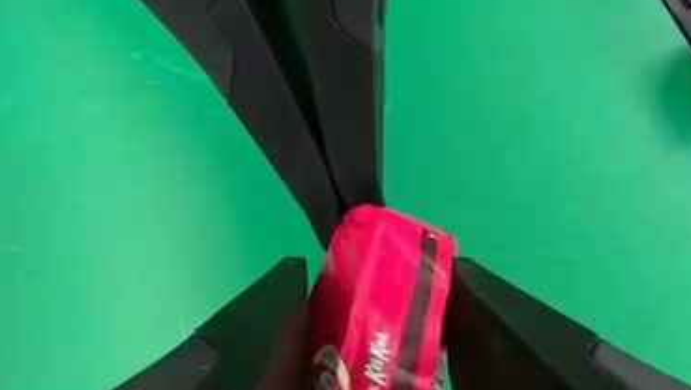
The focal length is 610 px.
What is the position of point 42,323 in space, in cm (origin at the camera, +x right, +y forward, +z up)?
(-14.3, 27.5, -6.0)

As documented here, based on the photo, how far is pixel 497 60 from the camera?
330 millimetres

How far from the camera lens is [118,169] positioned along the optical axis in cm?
30.2

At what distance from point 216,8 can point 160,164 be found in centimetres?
22.1

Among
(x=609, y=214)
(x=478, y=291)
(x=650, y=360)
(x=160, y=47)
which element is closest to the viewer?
(x=478, y=291)

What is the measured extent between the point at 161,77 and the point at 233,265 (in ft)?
0.369

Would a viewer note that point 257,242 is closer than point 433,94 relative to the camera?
Yes

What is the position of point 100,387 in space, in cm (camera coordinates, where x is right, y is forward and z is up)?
(-11.1, 26.7, -8.6)

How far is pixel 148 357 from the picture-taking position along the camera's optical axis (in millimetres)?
272

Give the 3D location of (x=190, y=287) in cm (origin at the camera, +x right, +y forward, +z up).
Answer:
(-7.4, 28.3, -4.4)

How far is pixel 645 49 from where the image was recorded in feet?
1.097

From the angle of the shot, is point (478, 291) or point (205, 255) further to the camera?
point (205, 255)

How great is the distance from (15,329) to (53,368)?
0.027m

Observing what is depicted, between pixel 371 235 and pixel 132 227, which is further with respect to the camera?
pixel 132 227

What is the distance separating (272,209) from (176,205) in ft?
0.157

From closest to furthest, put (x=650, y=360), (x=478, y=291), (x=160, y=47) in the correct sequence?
(x=478, y=291), (x=650, y=360), (x=160, y=47)

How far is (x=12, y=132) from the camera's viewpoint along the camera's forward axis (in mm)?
308

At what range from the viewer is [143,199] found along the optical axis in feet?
0.976

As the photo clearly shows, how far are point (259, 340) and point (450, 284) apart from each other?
3.7cm

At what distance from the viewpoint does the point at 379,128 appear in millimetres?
107

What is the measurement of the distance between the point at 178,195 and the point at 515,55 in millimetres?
193

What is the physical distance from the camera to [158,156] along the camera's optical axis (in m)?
0.305

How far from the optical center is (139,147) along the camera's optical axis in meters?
0.307
